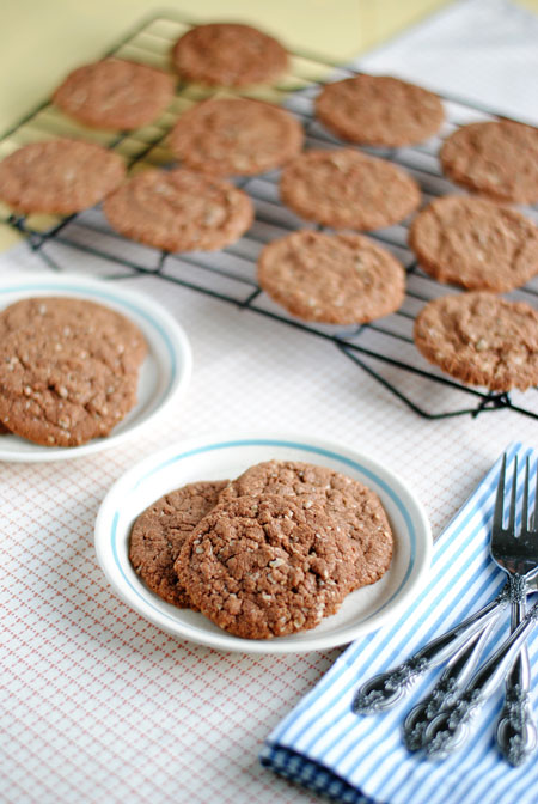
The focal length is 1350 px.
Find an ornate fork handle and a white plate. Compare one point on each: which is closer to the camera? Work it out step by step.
Ornate fork handle: pixel (423, 661), depth ~ 59.9 cm
White plate: pixel (232, 464), depth ~ 69.3 cm
Depths: 59.9 < 69.3
Closer to the camera: ornate fork handle
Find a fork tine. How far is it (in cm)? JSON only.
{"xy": [500, 498], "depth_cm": 67.6}
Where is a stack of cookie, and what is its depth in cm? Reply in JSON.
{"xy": [263, 547], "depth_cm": 61.7}
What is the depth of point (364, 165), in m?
0.889
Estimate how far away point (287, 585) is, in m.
0.609
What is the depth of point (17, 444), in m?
0.710
